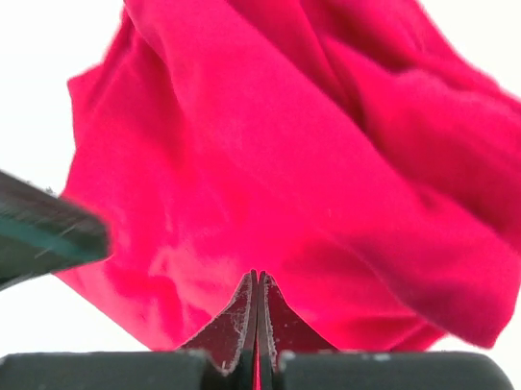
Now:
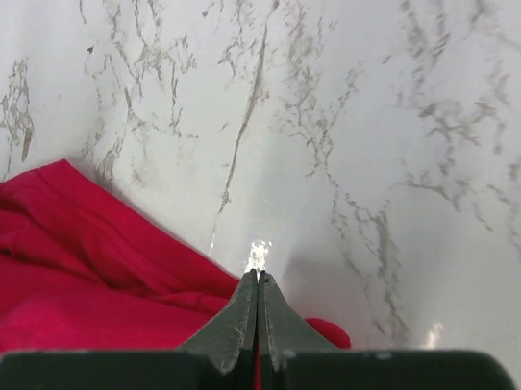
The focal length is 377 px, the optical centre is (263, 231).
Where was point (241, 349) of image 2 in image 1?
on the gripper
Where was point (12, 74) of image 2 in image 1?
out of view
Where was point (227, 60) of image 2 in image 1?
out of view
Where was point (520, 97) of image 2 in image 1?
out of view
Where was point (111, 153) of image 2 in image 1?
out of view
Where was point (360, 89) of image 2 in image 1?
out of view
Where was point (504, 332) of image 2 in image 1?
out of view
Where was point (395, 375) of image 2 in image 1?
on the gripper
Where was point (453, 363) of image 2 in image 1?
on the gripper
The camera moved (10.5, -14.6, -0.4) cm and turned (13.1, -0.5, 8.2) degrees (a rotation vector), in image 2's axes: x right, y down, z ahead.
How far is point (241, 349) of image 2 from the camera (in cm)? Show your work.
Match in image 1: it moves with the camera, so can't triangulate
Estimated depth ~ 7.8 cm
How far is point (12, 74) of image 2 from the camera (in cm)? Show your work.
Match in image 1: out of view, so can't triangulate
Estimated depth ~ 22.8 cm
